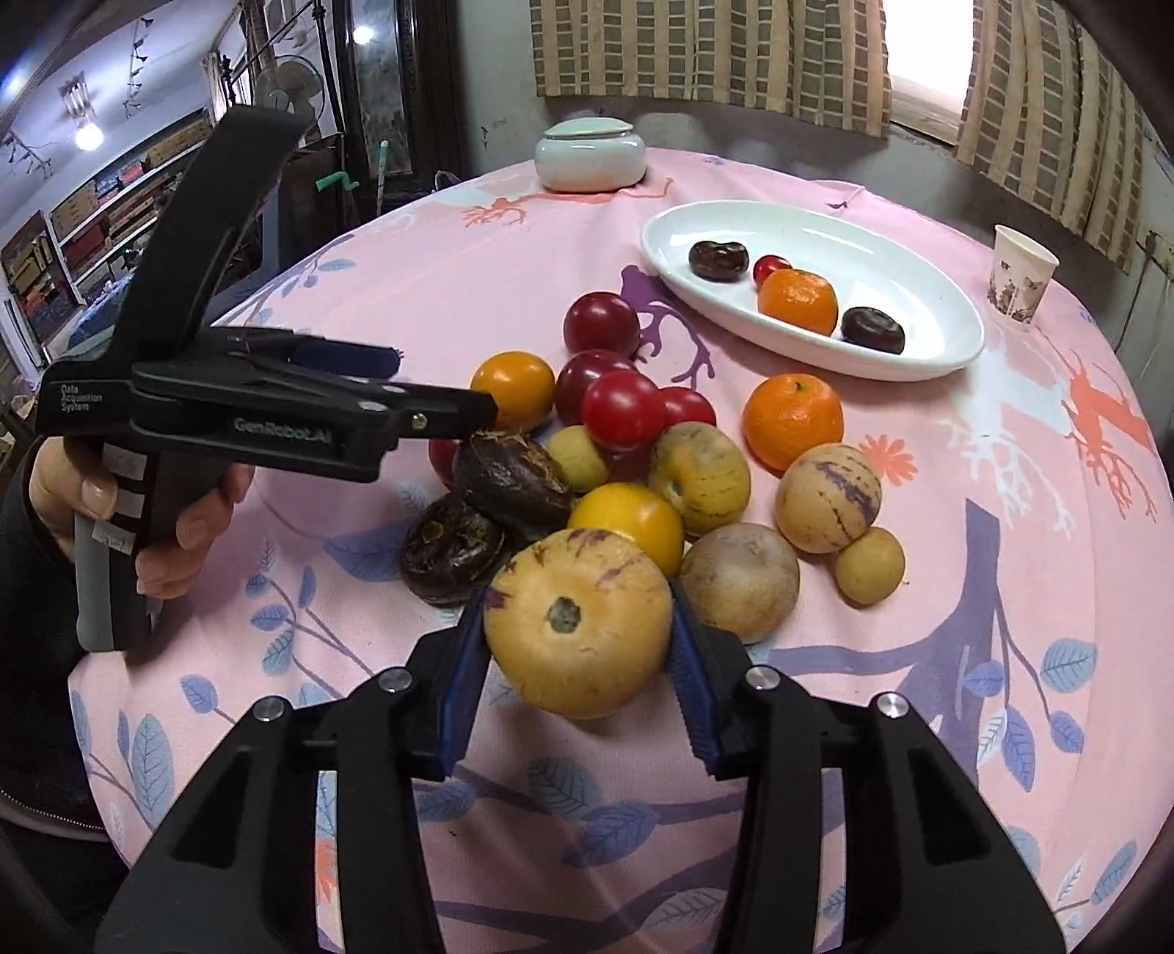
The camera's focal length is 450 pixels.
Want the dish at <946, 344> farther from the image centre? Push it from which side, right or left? Left
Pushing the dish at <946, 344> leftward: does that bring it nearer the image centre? Yes
